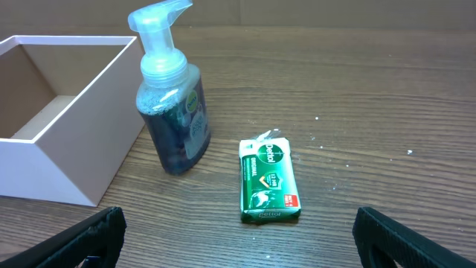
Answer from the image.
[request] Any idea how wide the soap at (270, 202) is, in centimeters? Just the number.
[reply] 5.1
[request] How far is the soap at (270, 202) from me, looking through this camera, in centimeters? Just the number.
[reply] 22.0
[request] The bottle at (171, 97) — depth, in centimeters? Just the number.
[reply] 22.1
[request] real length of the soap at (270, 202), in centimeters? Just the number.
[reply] 8.7
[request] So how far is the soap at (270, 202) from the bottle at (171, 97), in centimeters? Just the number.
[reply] 13.2
